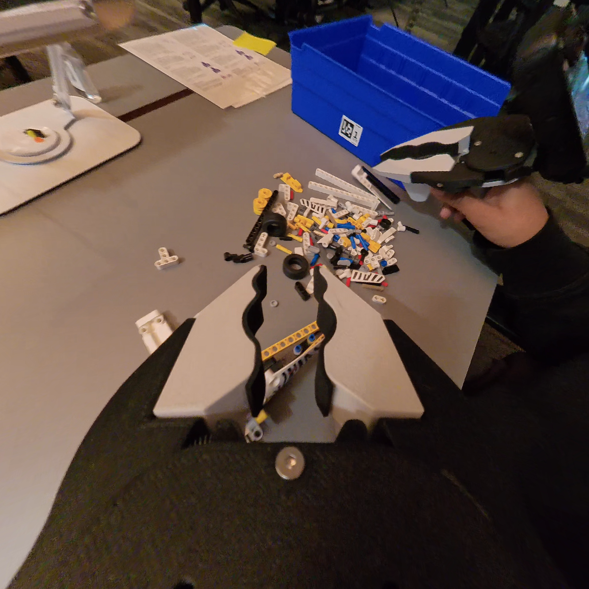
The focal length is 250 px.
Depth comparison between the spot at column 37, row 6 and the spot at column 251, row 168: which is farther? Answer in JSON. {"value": "spot at column 251, row 168"}
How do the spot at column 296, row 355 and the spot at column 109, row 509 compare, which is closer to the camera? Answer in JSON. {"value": "spot at column 109, row 509"}
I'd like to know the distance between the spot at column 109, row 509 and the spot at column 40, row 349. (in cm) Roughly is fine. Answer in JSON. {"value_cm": 27}
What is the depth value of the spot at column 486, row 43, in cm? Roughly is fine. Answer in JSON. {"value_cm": 133}
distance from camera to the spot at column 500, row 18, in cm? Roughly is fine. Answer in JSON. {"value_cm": 157}
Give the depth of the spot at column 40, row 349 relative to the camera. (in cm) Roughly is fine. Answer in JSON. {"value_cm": 22}
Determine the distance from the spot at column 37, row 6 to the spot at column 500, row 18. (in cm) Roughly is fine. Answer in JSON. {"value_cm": 255}
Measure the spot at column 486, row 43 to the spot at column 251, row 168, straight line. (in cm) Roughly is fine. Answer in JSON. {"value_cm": 187}
